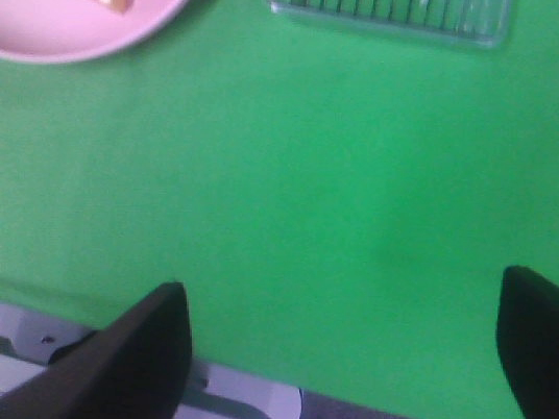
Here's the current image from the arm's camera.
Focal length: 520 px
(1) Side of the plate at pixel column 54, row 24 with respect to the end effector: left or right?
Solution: To grasp the plate at pixel column 54, row 24, the jaws have to slide left.
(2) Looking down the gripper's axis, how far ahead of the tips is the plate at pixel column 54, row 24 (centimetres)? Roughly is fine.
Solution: The approach depth from the fingertips to the plate at pixel column 54, row 24 is about 25 centimetres.
